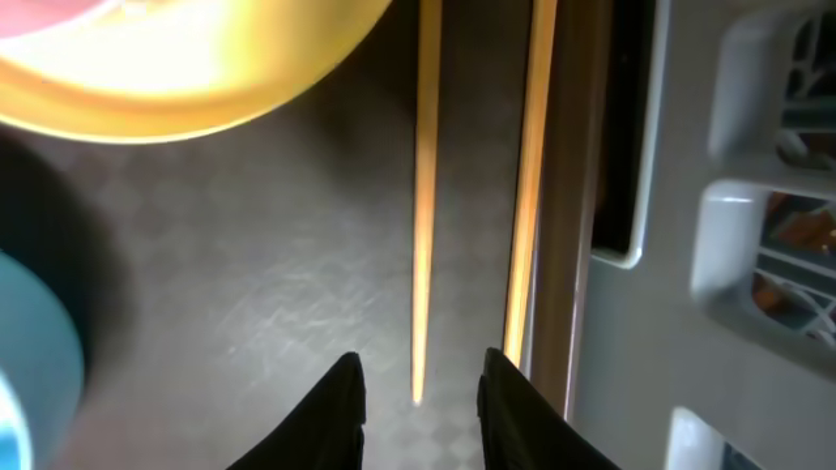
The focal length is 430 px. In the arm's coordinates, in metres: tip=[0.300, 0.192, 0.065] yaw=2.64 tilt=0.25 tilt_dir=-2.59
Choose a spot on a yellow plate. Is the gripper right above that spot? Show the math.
Yellow plate: at (158, 73)
Spot straight below the gripper: (391, 282)
Error right in the image ≈ -0.074 m
Error up in the image ≈ 0.075 m
Image right, in the arm's axes = (cos(yaw), sin(yaw)) = (cos(2.64), sin(2.64)) = (-0.877, 0.481)
Image up, in the arm's axes = (-sin(yaw), cos(yaw)) = (-0.481, -0.877)
Move = error right * image right + error up * image up = -0.074 * (-0.877, 0.481) + 0.075 * (-0.481, -0.877) = (0.029, -0.101) m
Goal = tip + move = (0.300, 0.192) + (0.029, -0.101) = (0.329, 0.091) m
Distance to move = sqrt(0.029^2 + (-0.101)^2) = 0.105 m
Lined up (within 0.02 m)? 0.105 >= 0.02, so no
